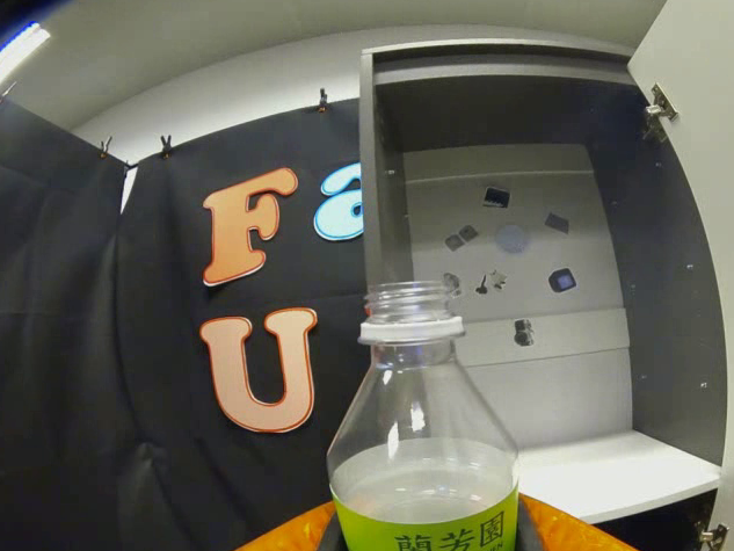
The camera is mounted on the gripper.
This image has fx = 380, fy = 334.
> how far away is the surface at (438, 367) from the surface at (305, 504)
84.1 centimeters
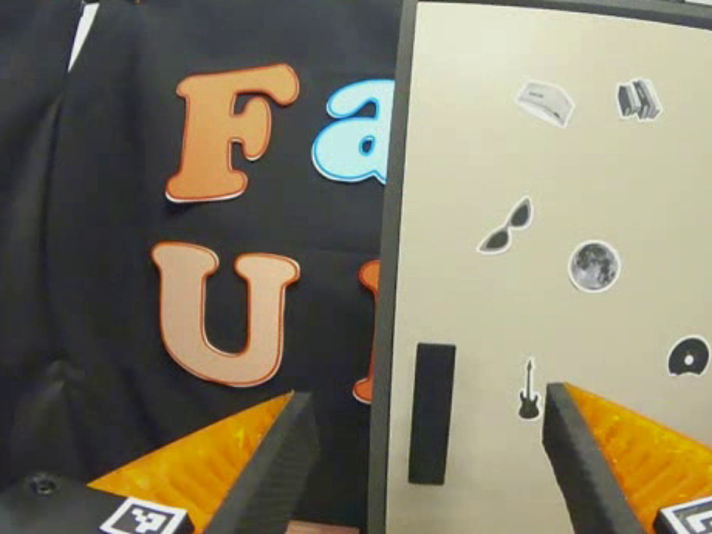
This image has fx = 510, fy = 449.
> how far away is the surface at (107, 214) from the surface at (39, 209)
16.4 centimeters
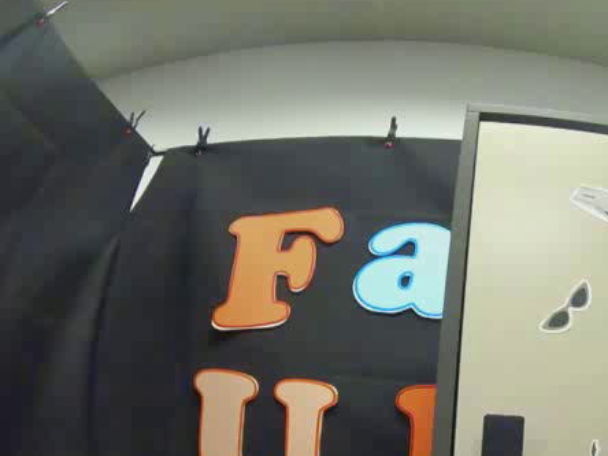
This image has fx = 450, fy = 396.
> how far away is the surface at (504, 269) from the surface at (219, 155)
102.4 centimeters
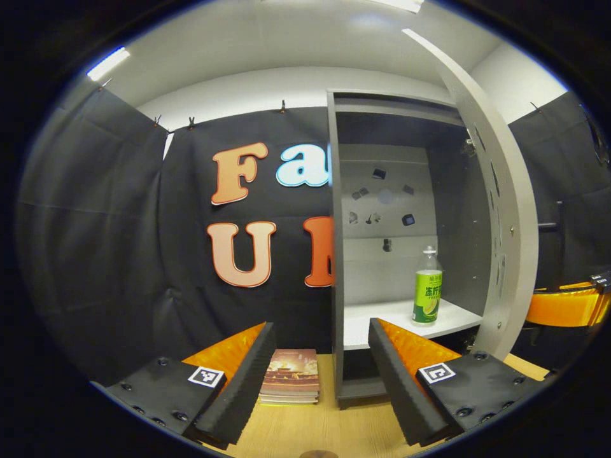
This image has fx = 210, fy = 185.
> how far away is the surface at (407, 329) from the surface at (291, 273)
49.9 centimeters
